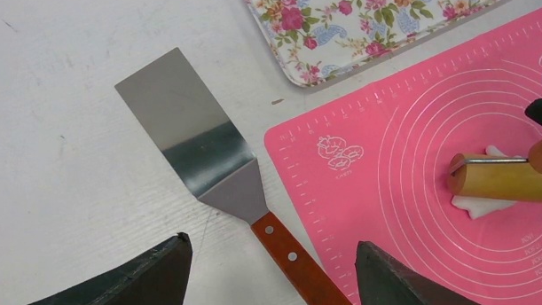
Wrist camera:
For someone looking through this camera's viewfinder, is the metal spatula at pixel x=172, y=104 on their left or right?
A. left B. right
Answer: A.
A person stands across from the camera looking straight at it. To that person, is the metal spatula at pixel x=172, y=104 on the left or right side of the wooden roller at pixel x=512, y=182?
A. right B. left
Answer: A.
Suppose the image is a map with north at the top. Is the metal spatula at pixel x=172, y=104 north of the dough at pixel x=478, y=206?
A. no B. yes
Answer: B.
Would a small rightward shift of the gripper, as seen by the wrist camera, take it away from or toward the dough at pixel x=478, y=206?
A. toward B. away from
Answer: A.
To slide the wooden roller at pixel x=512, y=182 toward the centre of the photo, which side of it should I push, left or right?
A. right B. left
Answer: A.
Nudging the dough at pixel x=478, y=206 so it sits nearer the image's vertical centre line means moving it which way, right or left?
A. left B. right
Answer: A.
